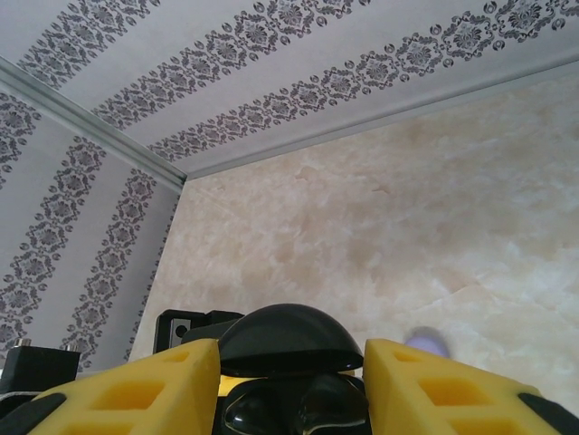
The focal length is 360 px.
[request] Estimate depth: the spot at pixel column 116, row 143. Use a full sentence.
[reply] Seen from the camera, the spot at pixel column 116, row 143 lies at a depth of 0.786 meters.
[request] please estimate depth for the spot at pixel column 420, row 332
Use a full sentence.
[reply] The scene depth at the spot at pixel column 420, row 332 is 0.396 meters.
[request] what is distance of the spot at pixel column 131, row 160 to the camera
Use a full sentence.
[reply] Looking through the camera, the spot at pixel column 131, row 160 is about 0.823 meters away.
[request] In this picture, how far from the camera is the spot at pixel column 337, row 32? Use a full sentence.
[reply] Seen from the camera, the spot at pixel column 337, row 32 lies at a depth of 0.463 meters.
